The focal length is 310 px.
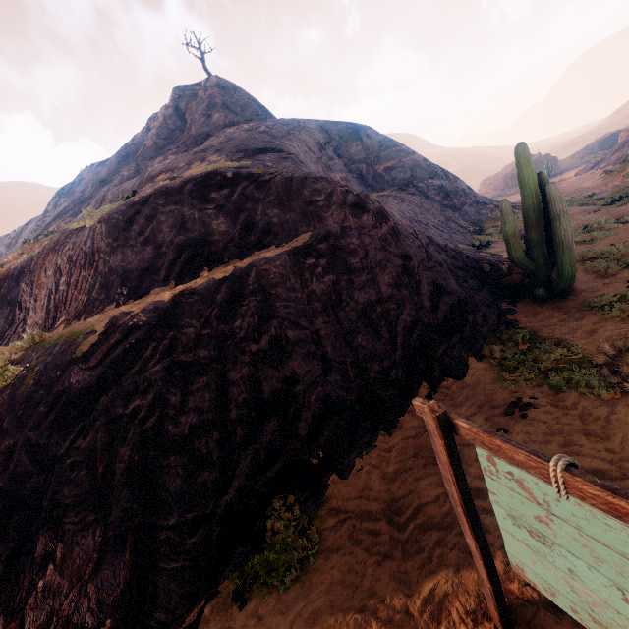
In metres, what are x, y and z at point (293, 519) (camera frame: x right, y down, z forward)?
(-0.30, 2.91, 4.46)

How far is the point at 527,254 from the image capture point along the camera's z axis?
859cm

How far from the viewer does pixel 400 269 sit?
25.2ft

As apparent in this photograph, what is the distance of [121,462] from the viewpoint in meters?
4.56

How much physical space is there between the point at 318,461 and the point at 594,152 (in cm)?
8757

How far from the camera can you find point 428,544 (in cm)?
357

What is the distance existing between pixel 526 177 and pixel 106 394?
10325 mm

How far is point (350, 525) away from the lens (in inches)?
165

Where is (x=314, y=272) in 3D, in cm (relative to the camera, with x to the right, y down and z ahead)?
(1, -92, 696)

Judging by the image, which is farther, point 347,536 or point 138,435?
point 138,435

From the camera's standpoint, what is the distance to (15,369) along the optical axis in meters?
5.63

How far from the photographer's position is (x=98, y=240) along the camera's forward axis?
8844 millimetres

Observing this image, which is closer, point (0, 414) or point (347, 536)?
point (347, 536)

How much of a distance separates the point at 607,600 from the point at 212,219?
9.30 m

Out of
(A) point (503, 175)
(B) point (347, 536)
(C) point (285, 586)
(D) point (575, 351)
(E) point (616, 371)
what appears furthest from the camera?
(A) point (503, 175)

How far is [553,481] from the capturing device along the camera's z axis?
168cm

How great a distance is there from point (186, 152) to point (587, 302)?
1964 cm

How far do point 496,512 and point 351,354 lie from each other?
14.3ft

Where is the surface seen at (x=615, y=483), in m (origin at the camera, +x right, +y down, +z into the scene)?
(3.40, 1.91, 3.55)

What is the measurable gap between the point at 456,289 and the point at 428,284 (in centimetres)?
96

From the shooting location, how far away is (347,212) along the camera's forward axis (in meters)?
8.08

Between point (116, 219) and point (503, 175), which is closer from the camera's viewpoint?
point (116, 219)

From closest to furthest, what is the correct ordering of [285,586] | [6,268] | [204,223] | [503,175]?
1. [285,586]
2. [204,223]
3. [6,268]
4. [503,175]
